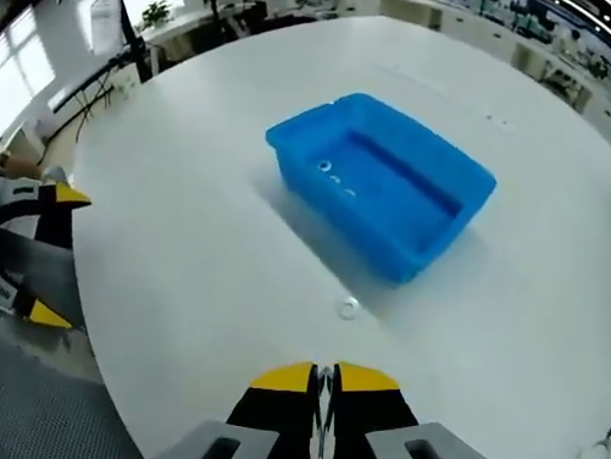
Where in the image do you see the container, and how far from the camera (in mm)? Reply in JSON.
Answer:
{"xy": [381, 188], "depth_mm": 231}

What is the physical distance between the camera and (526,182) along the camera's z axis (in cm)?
23.1

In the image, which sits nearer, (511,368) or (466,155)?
(511,368)

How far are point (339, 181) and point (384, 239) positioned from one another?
0.104m

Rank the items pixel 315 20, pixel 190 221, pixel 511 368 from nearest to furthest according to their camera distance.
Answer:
pixel 511 368 → pixel 190 221 → pixel 315 20

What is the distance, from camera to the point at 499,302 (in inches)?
6.41

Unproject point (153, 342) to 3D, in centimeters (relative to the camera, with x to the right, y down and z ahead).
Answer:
(-12.5, 8.9, 16.8)

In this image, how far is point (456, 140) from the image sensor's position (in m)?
0.271

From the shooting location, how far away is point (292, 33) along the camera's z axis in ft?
1.898

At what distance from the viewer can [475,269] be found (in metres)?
0.181

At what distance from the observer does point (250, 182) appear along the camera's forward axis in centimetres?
24.9

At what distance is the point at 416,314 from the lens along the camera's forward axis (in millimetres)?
168

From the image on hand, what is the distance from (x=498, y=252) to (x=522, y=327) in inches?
2.91

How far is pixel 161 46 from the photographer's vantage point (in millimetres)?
2101

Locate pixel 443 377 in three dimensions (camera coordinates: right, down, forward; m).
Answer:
(0.095, 0.103, 0.140)

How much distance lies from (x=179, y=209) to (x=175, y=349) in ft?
0.448

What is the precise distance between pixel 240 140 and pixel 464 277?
0.901ft

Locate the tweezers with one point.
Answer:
(322, 438)

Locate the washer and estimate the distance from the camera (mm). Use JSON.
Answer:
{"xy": [350, 309], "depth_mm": 175}

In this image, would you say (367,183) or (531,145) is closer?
(367,183)
